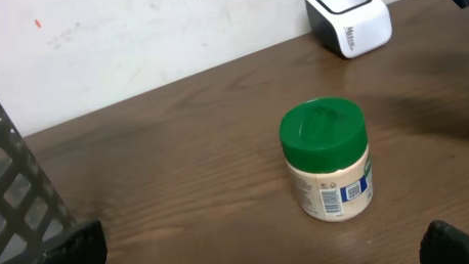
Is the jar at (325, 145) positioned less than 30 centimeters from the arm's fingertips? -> yes
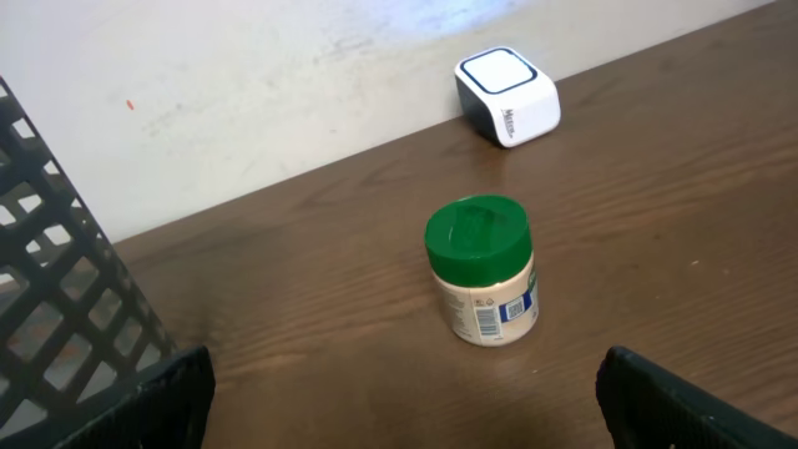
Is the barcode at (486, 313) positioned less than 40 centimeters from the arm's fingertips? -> yes
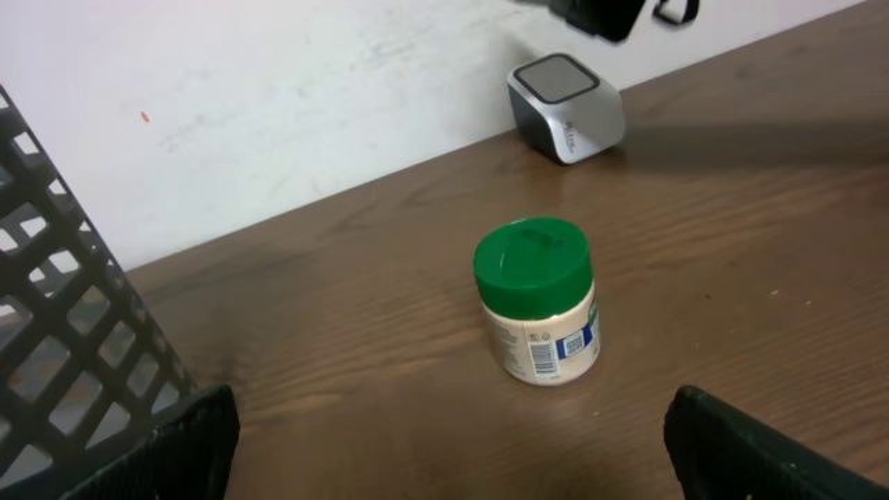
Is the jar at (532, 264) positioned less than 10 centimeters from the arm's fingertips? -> no
